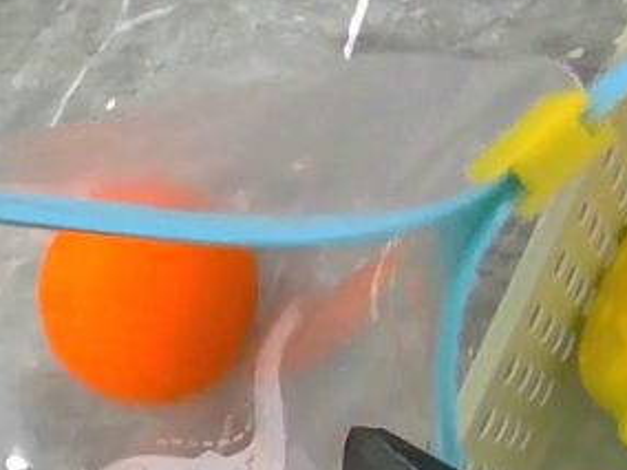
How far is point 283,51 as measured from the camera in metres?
0.392

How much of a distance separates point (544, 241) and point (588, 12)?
0.133 meters

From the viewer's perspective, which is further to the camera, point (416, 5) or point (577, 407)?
point (416, 5)

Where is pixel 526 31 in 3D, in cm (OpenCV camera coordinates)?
(7.0, -6.9, 36.0)

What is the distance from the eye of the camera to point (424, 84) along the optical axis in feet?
1.201

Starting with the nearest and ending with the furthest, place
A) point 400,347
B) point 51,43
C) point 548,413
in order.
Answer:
point 548,413 → point 400,347 → point 51,43

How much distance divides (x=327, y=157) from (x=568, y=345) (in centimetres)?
11.5

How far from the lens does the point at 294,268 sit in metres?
0.366

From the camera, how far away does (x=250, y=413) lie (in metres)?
0.358

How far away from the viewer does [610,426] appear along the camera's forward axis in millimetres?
315

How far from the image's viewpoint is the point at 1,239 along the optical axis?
42.0cm

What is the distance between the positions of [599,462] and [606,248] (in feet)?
0.222

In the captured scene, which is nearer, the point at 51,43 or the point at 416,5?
the point at 416,5

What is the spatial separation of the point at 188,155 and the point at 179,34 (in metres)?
0.056

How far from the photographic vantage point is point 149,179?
0.392 meters

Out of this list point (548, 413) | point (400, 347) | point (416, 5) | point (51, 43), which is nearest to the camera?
point (548, 413)

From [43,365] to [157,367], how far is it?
0.084m

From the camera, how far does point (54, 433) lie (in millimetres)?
386

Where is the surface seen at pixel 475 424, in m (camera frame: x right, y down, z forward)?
(0.039, 0.048, 0.252)

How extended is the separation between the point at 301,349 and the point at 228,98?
109 millimetres

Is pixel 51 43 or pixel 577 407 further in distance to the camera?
pixel 51 43

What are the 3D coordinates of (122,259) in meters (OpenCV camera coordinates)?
(-0.066, 0.008, 0.324)

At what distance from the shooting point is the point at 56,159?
411 mm
